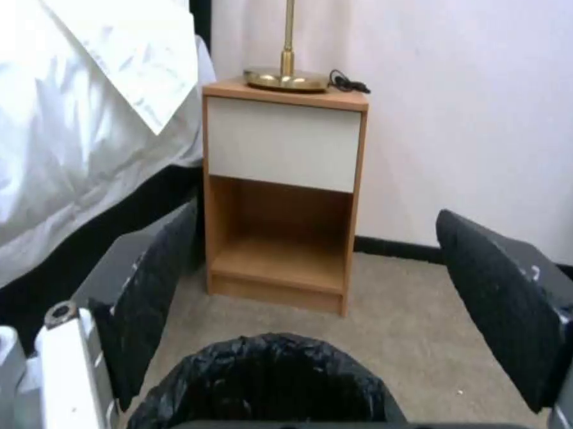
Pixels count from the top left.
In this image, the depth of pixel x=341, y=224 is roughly 107.5 cm.
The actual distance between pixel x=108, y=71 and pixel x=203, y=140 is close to 33.4 cm.
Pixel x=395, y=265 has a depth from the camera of 108.3 cm.
